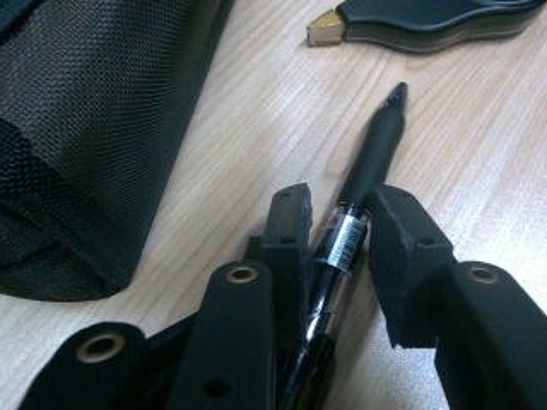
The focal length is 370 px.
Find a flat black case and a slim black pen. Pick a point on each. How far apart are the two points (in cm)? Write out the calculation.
Flat black case: pixel (440, 19), depth ≈ 13.7 cm
Slim black pen: pixel (368, 161), depth ≈ 10.2 cm
Offset across the image ≈ 6.6 cm
Depth offset = 13.7 − 10.2 = 3.5 cm
Distance = √(offset across the image² + depth offset²) = √(6.6² + 3.5²) = 7.5 cm
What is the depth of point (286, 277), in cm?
7.2
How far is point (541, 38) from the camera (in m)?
0.153
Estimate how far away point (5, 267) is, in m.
0.077
